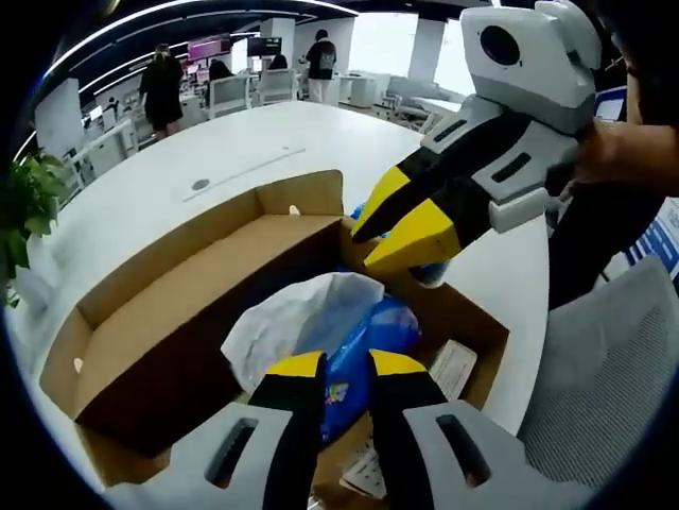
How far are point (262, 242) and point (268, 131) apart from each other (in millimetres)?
538

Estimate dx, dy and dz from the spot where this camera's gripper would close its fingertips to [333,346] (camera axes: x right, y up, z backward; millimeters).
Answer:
(-6, -6, -4)

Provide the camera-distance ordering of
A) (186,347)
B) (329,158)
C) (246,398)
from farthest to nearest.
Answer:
1. (329,158)
2. (246,398)
3. (186,347)

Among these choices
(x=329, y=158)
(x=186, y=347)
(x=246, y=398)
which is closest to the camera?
(x=186, y=347)

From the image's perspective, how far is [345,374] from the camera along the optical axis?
0.121 m

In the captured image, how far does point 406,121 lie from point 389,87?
3.593ft

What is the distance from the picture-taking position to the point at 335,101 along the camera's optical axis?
11.535 feet

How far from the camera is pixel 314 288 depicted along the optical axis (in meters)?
0.126

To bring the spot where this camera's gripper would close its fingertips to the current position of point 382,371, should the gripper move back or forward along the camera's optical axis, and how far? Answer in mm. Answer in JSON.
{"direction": "back", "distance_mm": 38}

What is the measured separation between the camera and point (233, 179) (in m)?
0.363

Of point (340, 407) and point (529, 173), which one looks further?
point (340, 407)

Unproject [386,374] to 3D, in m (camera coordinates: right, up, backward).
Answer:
(0.016, -0.051, -0.083)

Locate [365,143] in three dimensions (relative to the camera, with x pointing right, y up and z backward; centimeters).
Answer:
(4.5, 27.8, -52.5)

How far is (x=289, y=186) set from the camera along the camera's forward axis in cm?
21.8

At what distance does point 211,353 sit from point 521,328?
0.329m

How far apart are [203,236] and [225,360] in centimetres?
15.6

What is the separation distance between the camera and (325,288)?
12.8 centimetres

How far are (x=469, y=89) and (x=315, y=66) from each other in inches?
115.33

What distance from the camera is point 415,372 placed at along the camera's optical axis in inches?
3.24

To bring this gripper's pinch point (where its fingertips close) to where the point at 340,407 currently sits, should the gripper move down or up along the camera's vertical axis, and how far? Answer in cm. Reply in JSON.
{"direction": "down", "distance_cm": 4.8}

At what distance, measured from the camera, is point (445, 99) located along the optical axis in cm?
330.6

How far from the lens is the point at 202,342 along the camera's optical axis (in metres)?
0.112

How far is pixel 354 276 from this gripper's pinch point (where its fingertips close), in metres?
0.040

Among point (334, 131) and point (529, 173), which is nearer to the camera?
point (529, 173)

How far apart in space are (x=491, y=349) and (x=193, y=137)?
87.2cm

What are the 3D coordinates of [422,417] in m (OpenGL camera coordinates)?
(0.024, -0.051, -0.054)

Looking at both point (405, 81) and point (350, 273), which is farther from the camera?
point (405, 81)
